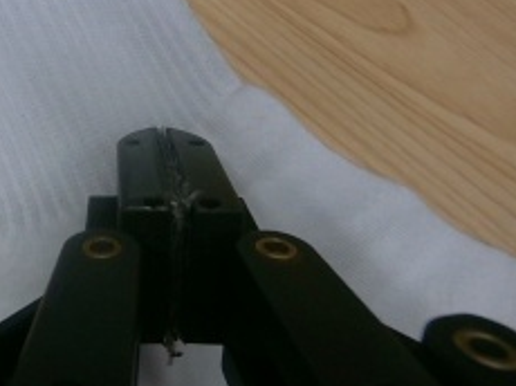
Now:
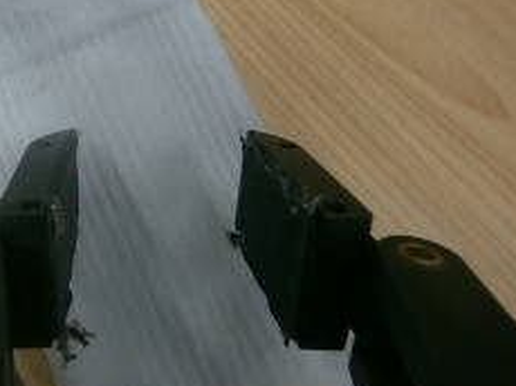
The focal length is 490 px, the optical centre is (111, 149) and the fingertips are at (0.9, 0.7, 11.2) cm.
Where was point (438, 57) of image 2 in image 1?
[488, 98]
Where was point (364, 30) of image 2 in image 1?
[406, 79]
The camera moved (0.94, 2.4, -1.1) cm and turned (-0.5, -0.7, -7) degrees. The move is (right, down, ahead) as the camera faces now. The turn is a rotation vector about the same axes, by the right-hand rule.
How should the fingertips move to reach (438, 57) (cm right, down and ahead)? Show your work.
Same point in image 1: (488, 98)
Lens distortion: small
Corrected for the turn = (488, 98) rotated by (0.5, 0.7, 7) degrees = (502, 140)
Parallax in y = 140 - 57 = 83 px
Pixels from centre = 140 - 149 = -9 px
Depth = (focal length * move down - pixels from centre * move ahead) / parallax = (490 * 2.4 - (-9) * (-1.1)) / 83 = (1176 - 9.9) / 83 = 1166.1 / 83 = 14.0 cm
Right of the camera = (x - centre x) * depth / focal length = (438 - 111) * 14.0 / 490 = 9.3 cm
Down from the camera = (y - centre y) * depth / focal length = (57 - 149) * 14.0 / 490 = -2.6 cm
From the fingertips = (right, down, depth) - fingertips = (9.3, -2.6, 14.0) - (0.9, 0.7, 11.2) = (8.4, -3.3, 2.8) cm
Between the fingers? no
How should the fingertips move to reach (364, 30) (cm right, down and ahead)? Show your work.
Same point in image 1: (406, 79)
Lens distortion: small
Corrected for the turn = (406, 79) rotated by (0.5, 0.7, 7) degrees = (421, 111)
Parallax in y = 111 - 30 = 81 px
Pixels from centre = 111 - 149 = -38 px
Depth = (focal length * move down - pixels from centre * move ahead) / parallax = (490 * 2.4 - (-38) * (-1.1)) / 81 = (1176 - 41.8) / 81 = 1134.2 / 81 = 14.0 cm
Right of the camera = (x - centre x) * depth / focal length = (364 - 111) * 14.0 / 490 = 7.2 cm
Down from the camera = (y - centre y) * depth / focal length = (30 - 149) * 14.0 / 490 = -3.4 cm
From the fingertips = (right, down, depth) - fingertips = (7.2, -3.4, 14.0) - (0.9, 0.7, 11.2) = (6.3, -4.1, 2.8) cm
Between the fingers? no
